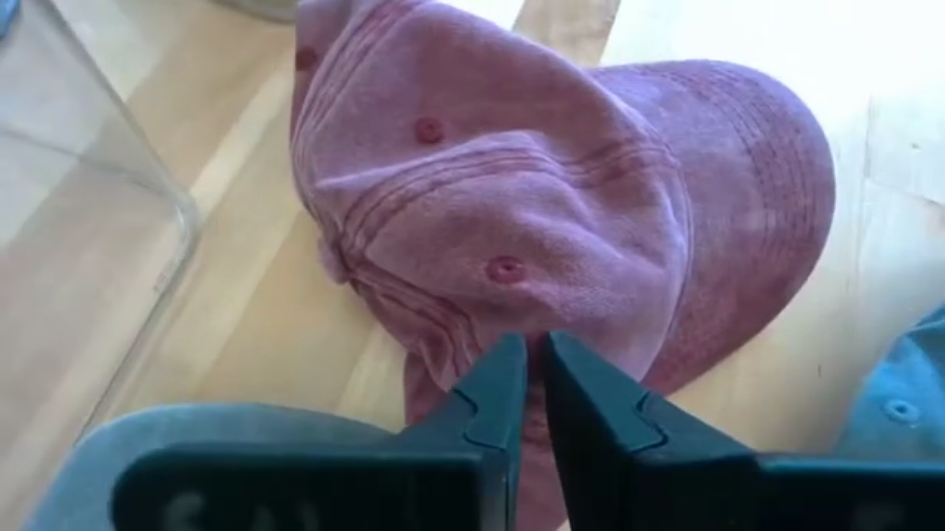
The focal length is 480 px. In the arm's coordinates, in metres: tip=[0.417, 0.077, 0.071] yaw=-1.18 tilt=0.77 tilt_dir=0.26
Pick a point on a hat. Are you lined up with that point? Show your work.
Hat: at (542, 196)
Where the gripper would land, going straight down: (480, 401)
Error right in the picture ≈ 0.007 m
Error up in the picture ≈ 0.040 m
Picture right, in the arm's axes = (cos(yaw), sin(yaw)) = (cos(-1.18), sin(-1.18)) = (0.381, -0.925)
Picture up, in the arm's axes = (-sin(yaw), cos(yaw)) = (0.925, 0.381)
Move = error right × picture right + error up × picture up = 0.007 × (0.381, -0.925) + 0.040 × (0.925, 0.381) = (0.040, 0.009) m
Goal = tip + move = (0.417, 0.077) + (0.040, 0.009) = (0.457, 0.086) m
Distance to move = √(0.040² + 0.009²) = 0.041 m
Lined up (within 0.02 m)? 0.041 ≥ 0.02, so no
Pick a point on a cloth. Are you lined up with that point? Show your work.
Cloth: at (894, 429)
Where the gripper would land, going straight down: (480, 401)
Error right in the picture ≈ 0.118 m
Error up in the picture ≈ -0.014 m
Picture right, in the arm's axes = (cos(yaw), sin(yaw)) = (cos(-1.18), sin(-1.18)) = (0.381, -0.925)
Picture up, in the arm's axes = (-sin(yaw), cos(yaw)) = (0.925, 0.381)
Move = error right × picture right + error up × picture up = 0.118 × (0.381, -0.925) + (-0.014) × (0.925, 0.381) = (0.032, -0.114) m
Goal = tip + move = (0.417, 0.077) + (0.032, -0.114) = (0.449, -0.037) m
Distance to move = √(0.032² + (-0.114)²) = 0.118 m
Lined up (within 0.02 m)? 0.118 ≥ 0.02, so no
